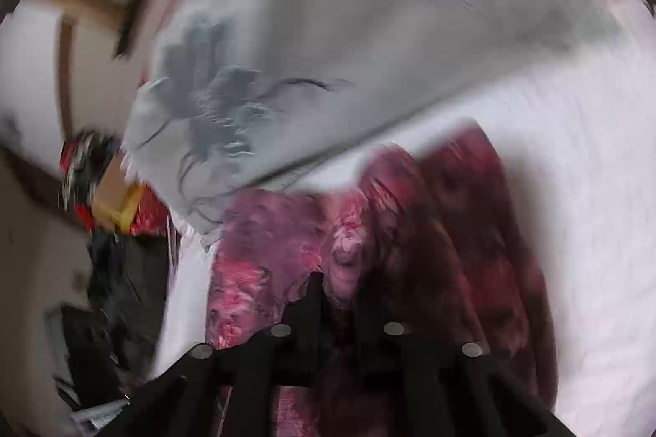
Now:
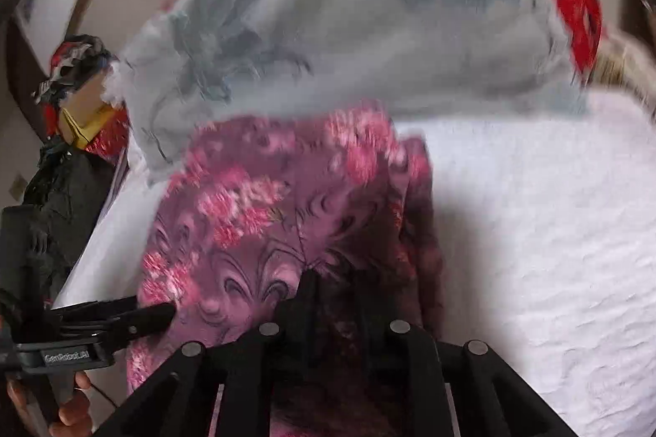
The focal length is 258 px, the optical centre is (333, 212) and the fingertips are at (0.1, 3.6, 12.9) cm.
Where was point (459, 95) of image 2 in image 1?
[495, 55]
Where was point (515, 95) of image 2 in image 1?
[547, 37]
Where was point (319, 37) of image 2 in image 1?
[318, 49]
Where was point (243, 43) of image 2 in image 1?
[240, 88]
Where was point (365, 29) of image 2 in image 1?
[365, 20]
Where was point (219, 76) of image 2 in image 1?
[231, 130]
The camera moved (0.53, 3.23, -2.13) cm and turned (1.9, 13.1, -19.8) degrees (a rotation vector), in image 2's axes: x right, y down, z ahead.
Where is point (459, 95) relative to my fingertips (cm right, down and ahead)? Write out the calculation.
Same point in image 1: (495, 55)
Lens distortion: noticeable, but triangulation still works here
Corrected for the turn = (495, 55) rotated by (-1.9, -13.1, 19.8) degrees = (456, 130)
Parallax in y = 130 - 95 = 35 px
Pixels from centre = 130 - 212 = -82 px
Depth = (focal length * move down - pixels from centre * move ahead) / parallax = (258 * 3.23 - (-82) * (-2.13)) / 35 = (833.34 - 174.66) / 35 = 658.68 / 35 = 18.8 cm
Right of the camera: about 11.1 cm
Down from the camera: about -10.2 cm
Offset = (right, down, depth) - fingertips = (11.1, -10.2, 18.8) - (0.1, 3.6, 12.9) = (11.0, -13.8, 5.9) cm
Would the fingertips close on that exact spot? no
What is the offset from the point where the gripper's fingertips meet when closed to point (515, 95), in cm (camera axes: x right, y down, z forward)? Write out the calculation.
Same point in image 1: (547, 37)
Lens distortion: too large to triangulate
Depth: about 15.9 cm
Right of the camera: about 15.3 cm
Down from the camera: about -9.9 cm
Offset = (right, down, depth) - fingertips = (15.3, -9.9, 15.9) - (0.1, 3.6, 12.9) = (15.2, -13.5, 3.0) cm
Would the fingertips close on that exact spot? no
